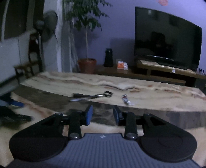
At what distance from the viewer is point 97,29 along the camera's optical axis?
1.354 meters

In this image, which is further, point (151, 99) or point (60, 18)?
point (60, 18)

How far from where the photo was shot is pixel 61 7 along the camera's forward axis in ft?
3.123

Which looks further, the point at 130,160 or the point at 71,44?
the point at 71,44

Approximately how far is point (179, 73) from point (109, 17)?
128.4 centimetres

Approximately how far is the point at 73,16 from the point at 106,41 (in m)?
0.664

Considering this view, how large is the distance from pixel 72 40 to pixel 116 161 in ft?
4.552

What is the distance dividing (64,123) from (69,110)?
0.818ft

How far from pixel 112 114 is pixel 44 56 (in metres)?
1.413

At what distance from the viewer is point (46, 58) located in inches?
48.34

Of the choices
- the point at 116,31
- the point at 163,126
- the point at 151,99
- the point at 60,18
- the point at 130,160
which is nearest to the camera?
the point at 130,160

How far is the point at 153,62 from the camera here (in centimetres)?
106.0

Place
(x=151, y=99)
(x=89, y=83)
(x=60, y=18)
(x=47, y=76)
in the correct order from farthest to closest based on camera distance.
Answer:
(x=60, y=18), (x=47, y=76), (x=89, y=83), (x=151, y=99)

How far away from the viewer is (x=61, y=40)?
1165 mm

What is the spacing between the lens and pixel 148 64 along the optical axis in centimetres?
96.1

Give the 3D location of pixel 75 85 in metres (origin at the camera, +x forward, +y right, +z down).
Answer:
(0.490, -0.143, 0.007)

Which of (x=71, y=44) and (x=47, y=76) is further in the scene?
(x=71, y=44)

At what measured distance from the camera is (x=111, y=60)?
1273mm

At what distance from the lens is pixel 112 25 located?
127.9 cm

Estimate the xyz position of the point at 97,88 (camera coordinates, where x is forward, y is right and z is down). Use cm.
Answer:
(46.0, -2.8, 2.2)

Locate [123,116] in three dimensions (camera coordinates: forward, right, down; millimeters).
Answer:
(96, 21, 33)

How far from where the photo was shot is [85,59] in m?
1.305

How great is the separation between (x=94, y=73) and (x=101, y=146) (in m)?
1.175
